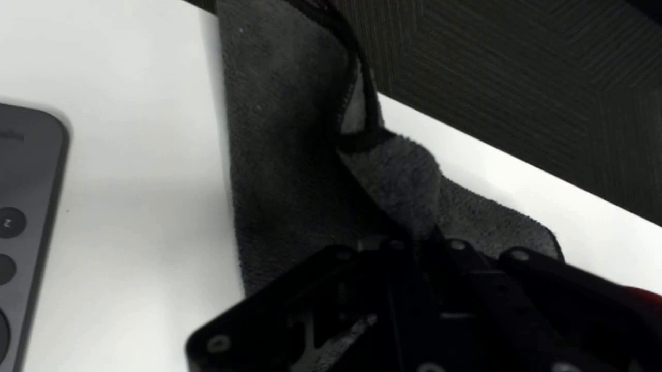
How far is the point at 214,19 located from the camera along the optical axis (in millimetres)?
189

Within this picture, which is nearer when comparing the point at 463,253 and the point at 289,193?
the point at 463,253

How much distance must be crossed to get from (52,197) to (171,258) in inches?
2.22

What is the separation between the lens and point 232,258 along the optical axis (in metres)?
0.188

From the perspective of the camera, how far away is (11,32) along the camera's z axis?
0.166m

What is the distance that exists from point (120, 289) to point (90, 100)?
0.288 ft

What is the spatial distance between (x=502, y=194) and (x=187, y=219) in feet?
0.591

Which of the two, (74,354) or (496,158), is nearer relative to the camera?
(74,354)

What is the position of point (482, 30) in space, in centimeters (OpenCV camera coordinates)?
(42.5, -44.7, 107.8)

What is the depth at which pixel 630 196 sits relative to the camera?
1209mm

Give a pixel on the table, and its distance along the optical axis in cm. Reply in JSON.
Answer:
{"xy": [145, 232], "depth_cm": 17.8}

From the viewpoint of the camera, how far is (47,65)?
0.169 metres

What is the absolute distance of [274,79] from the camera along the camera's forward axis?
183mm

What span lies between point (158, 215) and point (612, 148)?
55.15 inches

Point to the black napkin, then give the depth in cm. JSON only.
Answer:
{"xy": [284, 124], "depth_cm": 18.4}

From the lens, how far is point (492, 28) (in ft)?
3.563

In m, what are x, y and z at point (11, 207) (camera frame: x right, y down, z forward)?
(-0.135, 0.009, 0.160)

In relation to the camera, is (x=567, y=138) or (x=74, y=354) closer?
(x=74, y=354)

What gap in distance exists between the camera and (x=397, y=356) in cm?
7.3
